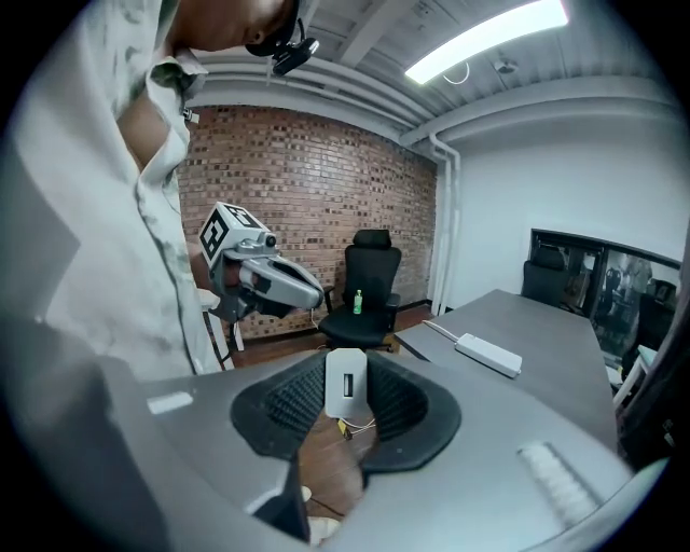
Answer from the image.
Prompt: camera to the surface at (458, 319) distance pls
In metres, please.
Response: ~0.609 metres

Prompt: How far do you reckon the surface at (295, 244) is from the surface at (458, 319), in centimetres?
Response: ~129.2 centimetres

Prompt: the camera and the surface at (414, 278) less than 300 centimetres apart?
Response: Yes

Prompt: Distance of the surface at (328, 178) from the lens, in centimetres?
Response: ~137.5 centimetres

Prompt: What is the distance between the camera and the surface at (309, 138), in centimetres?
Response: ~121.0 centimetres

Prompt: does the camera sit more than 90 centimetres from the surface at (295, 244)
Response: Yes

